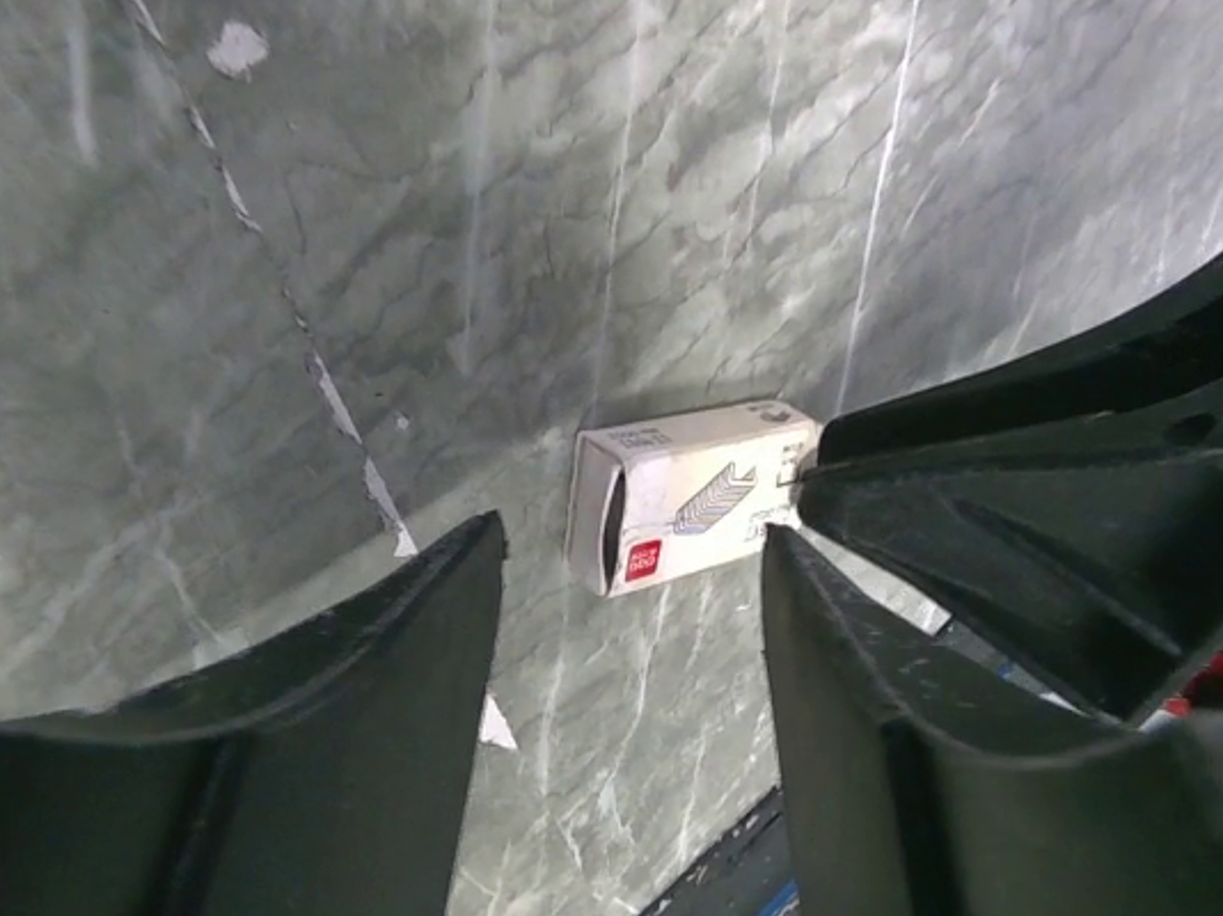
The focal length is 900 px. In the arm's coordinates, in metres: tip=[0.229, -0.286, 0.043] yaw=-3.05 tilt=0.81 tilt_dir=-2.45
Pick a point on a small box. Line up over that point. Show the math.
Small box: pixel (676, 495)
Going straight down, the gripper lands at: (522, 465)
Error right in the image ≈ 0.025 m
Error up in the image ≈ -0.009 m
Image right, in the arm's axes = (cos(yaw), sin(yaw)) = (cos(-3.05), sin(-3.05)) = (-0.996, -0.091)
Image up, in the arm's axes = (-sin(yaw), cos(yaw)) = (0.091, -0.996)
Move = error right × image right + error up × image up = 0.025 × (-0.996, -0.091) + (-0.009) × (0.091, -0.996) = (-0.026, 0.007) m
Target = tip + move = (0.229, -0.286) + (-0.026, 0.007) = (0.203, -0.279) m
Distance to move = √((-0.026)² + 0.007²) = 0.027 m
Lined up to begin with (within 0.02 m)? 0.027 ≥ 0.02, so no
